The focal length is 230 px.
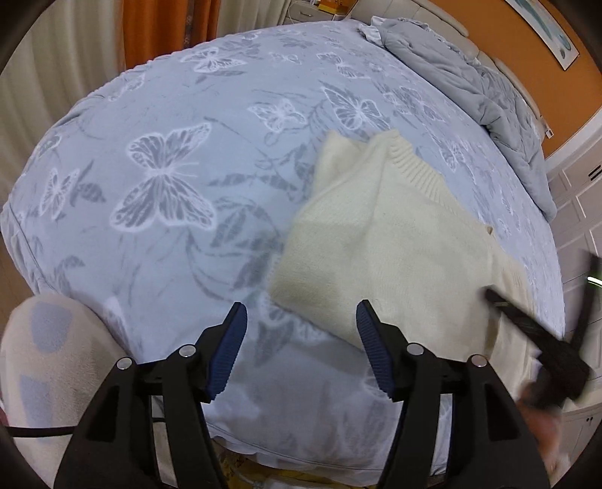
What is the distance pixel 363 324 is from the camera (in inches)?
4.19

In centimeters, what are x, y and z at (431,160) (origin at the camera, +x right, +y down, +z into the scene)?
(22.7, -14.6, 33.7)

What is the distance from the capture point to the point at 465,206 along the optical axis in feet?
1.070

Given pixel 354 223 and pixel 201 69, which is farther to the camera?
pixel 201 69

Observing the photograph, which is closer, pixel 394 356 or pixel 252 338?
pixel 394 356

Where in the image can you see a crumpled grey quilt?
(470,83)

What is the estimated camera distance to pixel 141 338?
0.416 feet

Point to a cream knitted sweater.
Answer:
(384, 241)

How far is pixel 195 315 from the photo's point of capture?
0.147m

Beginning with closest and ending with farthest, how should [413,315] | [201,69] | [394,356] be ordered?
[394,356]
[413,315]
[201,69]

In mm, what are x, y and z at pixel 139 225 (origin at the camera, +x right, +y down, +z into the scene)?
(-129, -16, 155)

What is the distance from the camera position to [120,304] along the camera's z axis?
12.9 cm

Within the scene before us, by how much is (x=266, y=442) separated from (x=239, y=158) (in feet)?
0.817

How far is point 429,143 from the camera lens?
1.209 feet

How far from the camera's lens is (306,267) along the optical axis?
150mm

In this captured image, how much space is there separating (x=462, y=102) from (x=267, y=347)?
1126 millimetres

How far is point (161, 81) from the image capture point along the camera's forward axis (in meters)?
0.223

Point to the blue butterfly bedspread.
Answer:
[180,158]

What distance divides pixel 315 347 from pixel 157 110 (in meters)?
0.299

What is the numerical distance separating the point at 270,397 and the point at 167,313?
3.73 inches
